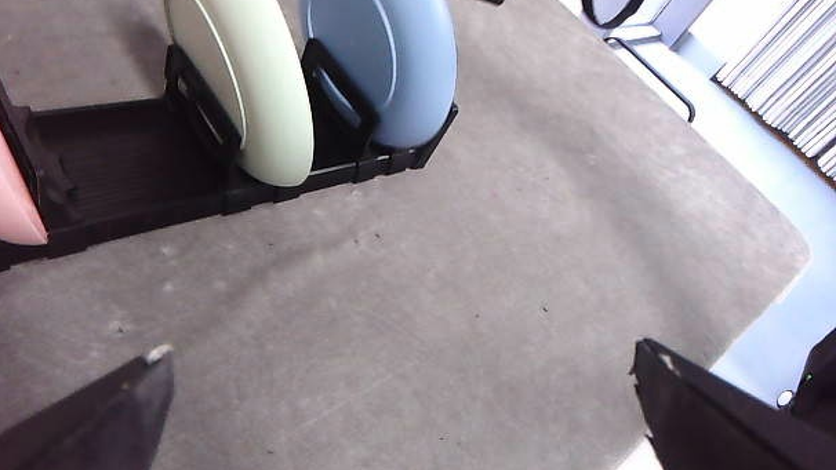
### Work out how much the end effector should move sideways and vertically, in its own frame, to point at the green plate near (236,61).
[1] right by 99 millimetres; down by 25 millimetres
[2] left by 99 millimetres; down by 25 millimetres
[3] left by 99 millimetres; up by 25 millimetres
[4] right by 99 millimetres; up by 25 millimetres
[3] left by 99 millimetres; up by 25 millimetres

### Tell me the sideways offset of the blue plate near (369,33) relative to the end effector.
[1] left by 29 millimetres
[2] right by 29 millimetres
[1] left by 29 millimetres

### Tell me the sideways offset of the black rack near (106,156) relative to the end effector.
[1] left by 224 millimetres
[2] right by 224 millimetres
[1] left by 224 millimetres

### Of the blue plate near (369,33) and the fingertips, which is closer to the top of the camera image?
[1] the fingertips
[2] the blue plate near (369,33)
[2] the blue plate near (369,33)

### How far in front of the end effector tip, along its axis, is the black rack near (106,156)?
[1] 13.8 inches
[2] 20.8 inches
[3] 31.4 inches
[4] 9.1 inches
[1] 13.8 inches

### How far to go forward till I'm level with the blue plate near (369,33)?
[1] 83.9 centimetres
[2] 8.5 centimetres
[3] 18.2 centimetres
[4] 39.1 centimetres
[4] 39.1 centimetres

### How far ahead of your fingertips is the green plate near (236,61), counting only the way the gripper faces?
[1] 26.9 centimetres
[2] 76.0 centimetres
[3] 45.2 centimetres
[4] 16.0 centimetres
[1] 26.9 centimetres

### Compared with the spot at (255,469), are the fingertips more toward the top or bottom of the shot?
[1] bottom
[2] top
[2] top

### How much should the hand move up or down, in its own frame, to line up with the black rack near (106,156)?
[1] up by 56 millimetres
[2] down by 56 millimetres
[2] down by 56 millimetres

